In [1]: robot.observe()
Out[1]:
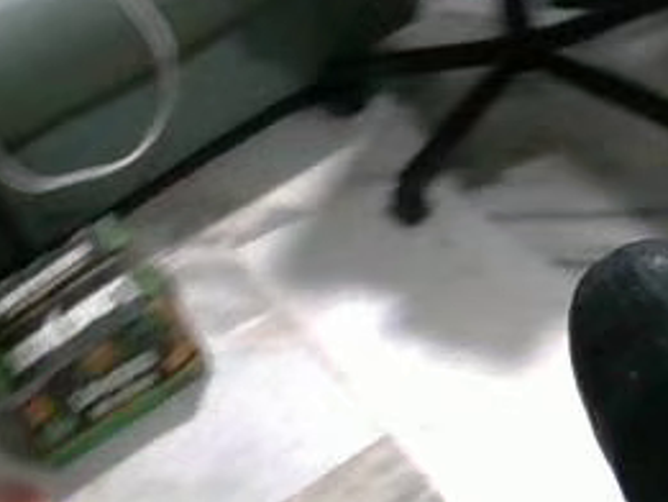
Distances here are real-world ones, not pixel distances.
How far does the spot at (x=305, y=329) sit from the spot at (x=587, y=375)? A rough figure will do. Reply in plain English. Somewhere around 47 inches.
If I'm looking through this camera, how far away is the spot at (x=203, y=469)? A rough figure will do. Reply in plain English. Close to 46 inches.
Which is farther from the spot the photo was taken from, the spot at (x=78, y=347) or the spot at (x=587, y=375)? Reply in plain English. The spot at (x=78, y=347), by depth.
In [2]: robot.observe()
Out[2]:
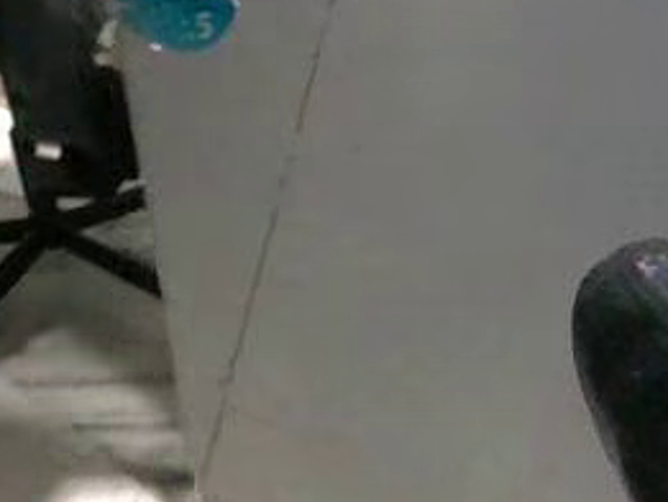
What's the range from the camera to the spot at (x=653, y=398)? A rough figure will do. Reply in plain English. Depth: 4 inches.
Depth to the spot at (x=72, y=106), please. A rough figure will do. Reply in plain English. Roughly 41 inches.
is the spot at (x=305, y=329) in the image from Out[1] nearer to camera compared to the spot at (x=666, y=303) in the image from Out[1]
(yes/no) no
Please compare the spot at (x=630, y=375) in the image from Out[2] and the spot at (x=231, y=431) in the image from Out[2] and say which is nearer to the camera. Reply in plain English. The spot at (x=630, y=375) in the image from Out[2], I think.
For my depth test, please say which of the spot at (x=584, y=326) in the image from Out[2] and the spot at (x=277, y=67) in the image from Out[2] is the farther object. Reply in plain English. It would be the spot at (x=277, y=67) in the image from Out[2].
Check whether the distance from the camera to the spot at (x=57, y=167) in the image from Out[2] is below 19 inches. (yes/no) no
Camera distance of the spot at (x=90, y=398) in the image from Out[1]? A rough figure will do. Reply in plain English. About 47 inches.
